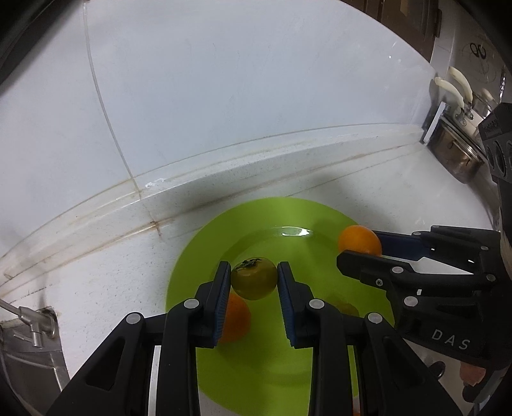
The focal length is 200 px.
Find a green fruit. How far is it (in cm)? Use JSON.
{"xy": [253, 277], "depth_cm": 10.9}
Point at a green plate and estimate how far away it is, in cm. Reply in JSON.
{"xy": [256, 374], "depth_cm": 11.9}
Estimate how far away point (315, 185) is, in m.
0.256
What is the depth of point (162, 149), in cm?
16.4
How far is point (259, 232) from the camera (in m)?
0.195
